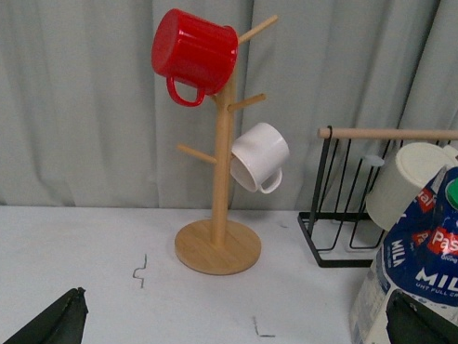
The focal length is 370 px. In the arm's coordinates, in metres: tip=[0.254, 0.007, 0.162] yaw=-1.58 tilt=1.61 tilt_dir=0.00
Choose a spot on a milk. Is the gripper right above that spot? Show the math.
Milk: pixel (427, 274)
Going straight down, the gripper lands: below the picture
Offset right in the picture ≈ 0.180 m
Offset up in the picture ≈ 0.156 m
Picture right, in the arm's axes = (cos(yaw), sin(yaw)) = (cos(-1.58), sin(-1.58)) = (-0.009, -1.000)
Picture up, in the arm's axes = (-sin(yaw), cos(yaw)) = (1.000, -0.009)
Move = offset right × picture right + offset up × picture up = 0.180 × (-0.009, -1.000) + 0.156 × (1.000, -0.009) = (0.154, -0.181) m
Target = tip + move = (0.254, 0.007) + (0.154, -0.181) = (0.408, -0.174) m
Length of the move = √(0.154² + (-0.181)²) = 0.238 m
Lined up (within 0.02 m)? 0.238 ≥ 0.02, so no
